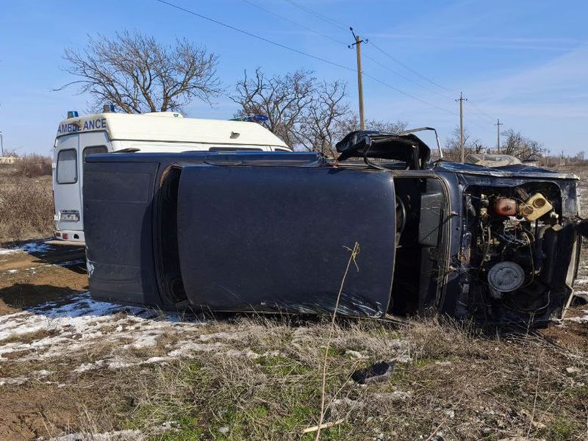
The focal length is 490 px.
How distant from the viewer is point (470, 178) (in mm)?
4297

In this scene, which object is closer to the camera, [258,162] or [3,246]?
[258,162]

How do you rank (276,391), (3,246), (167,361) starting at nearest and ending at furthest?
1. (276,391)
2. (167,361)
3. (3,246)

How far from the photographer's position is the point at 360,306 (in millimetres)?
4168

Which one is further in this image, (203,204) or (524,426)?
(203,204)

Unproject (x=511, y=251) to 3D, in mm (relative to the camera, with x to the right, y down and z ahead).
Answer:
(2003, 280, 4461)

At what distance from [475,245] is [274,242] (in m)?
1.83

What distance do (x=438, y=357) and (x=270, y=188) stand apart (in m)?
1.95

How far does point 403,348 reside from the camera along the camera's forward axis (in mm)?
4000

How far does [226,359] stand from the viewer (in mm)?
3826

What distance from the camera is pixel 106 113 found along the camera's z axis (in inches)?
315

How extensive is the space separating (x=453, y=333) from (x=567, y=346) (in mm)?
930

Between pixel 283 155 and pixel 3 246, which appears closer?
pixel 283 155

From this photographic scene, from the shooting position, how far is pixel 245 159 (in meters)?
4.56

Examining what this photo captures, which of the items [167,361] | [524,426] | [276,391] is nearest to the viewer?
[524,426]

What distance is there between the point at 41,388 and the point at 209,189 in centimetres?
202

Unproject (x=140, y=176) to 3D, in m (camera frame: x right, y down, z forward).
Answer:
(-1.47, -0.42, 4.66)

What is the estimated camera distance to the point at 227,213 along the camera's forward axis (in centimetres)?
424

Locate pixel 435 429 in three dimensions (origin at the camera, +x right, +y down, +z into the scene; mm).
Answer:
(803, 1187, 2756)

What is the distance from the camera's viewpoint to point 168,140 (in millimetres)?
8547

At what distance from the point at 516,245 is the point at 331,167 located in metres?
1.85

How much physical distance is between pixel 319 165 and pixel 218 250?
1.18 metres

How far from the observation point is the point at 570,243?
4219mm
